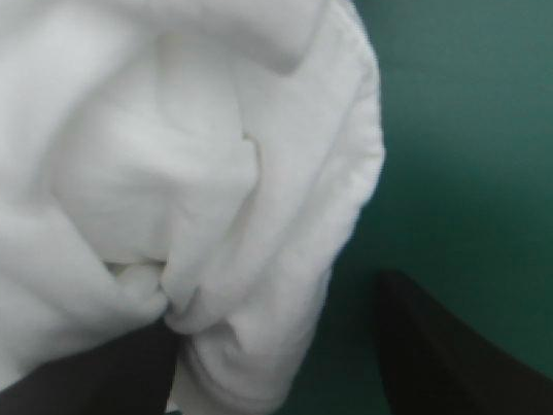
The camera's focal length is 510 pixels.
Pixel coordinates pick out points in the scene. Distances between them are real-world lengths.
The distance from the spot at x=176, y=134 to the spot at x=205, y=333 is 5 cm.
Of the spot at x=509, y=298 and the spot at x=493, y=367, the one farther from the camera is the spot at x=509, y=298.
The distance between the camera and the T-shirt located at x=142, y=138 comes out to 8 cm.
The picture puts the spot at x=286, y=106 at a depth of 8 cm.
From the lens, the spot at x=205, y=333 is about 10 cm away.
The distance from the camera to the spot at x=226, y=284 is 9 cm.
